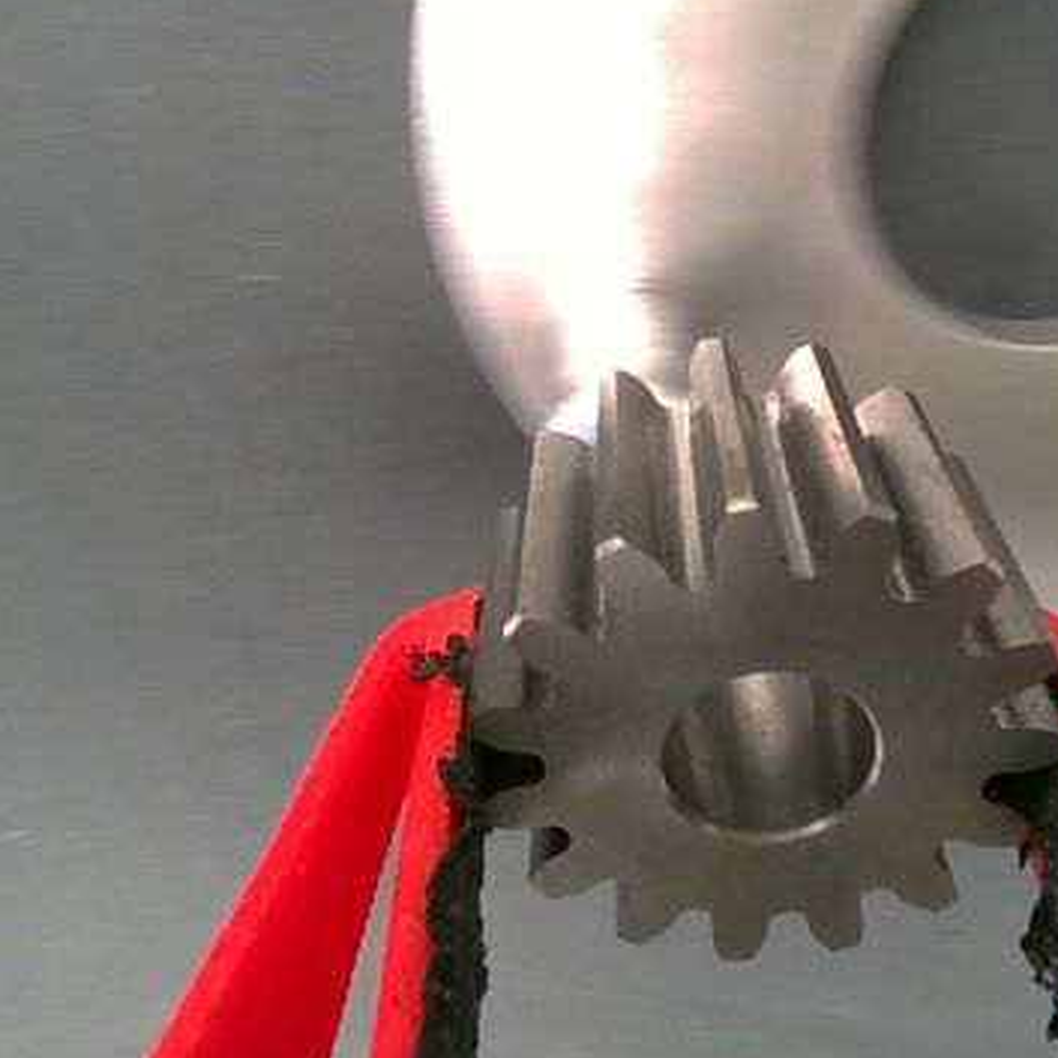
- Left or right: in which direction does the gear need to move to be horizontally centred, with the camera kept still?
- left
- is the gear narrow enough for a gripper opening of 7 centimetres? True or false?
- true
